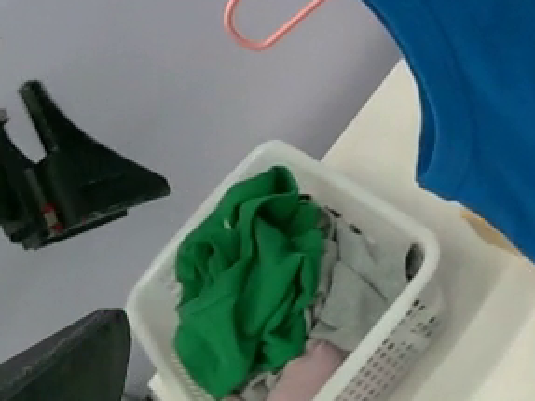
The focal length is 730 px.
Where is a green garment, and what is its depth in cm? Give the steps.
Position in the image: (246, 265)
Edge pixels: (249, 178), (249, 375)
Size in pixels = 375 - 178 = 197 px
Real size ≈ 19.2 cm
Depth = focal length * real size / size in pixels = 730 * 19.2 / 197 = 71.1 cm
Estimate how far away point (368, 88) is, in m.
1.02
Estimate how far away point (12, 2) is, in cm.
73.4
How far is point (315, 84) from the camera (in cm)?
97.2
